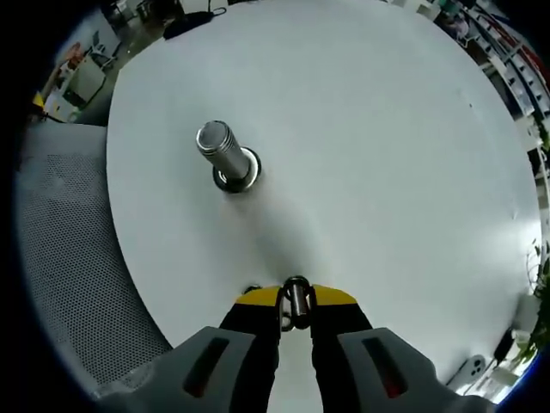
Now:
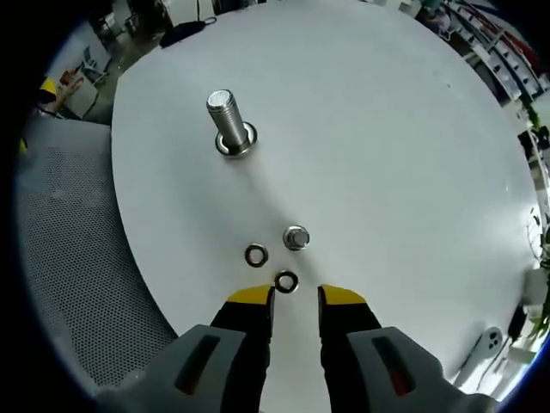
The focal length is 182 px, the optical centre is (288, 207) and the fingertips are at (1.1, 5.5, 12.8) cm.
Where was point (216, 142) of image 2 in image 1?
[214, 174]
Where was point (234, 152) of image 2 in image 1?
[235, 187]
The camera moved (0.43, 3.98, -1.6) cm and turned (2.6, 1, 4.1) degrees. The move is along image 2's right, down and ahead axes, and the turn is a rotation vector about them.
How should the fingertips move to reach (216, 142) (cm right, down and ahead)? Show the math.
Same point in image 1: (214, 174)
Lens distortion: too large to triangulate
Depth by eye ≈ 14.4 cm
Right of the camera ≈ -6.3 cm
Down from the camera ≈ -5.7 cm
From the fingertips = (right, down, depth) - fingertips = (-6.3, -5.7, 14.4) - (1.1, 5.5, 12.8) = (-7.4, -11.2, 1.6) cm
Would the fingertips close on that exact spot? no
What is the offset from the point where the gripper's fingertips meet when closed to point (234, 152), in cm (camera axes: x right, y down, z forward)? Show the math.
Same point in image 1: (235, 187)
Lens distortion: small
With the camera's turn undone = (235, 187) rotated by (-2.6, -1, -4.1) degrees = (231, 199)
Parallax in y = 199 - 152 = 47 px
Pixels from centre = 199 - 207 = -8 px
Depth = (focal length * move down - pixels from centre * move ahead) / parallax = (182 * 3.98 - (-8) * (-1.6)) / 47 = (724.36 - 12.8) / 47 = 711.56 / 47 = 15.1 cm
Right of the camera ≈ -4.8 cm
Down from the camera ≈ -4.8 cm
From the fingertips = (right, down, depth) - fingertips = (-4.8, -4.8, 15.1) - (1.1, 5.5, 12.8) = (-5.9, -10.3, 2.3) cm
Would the fingertips close on that exact spot? no
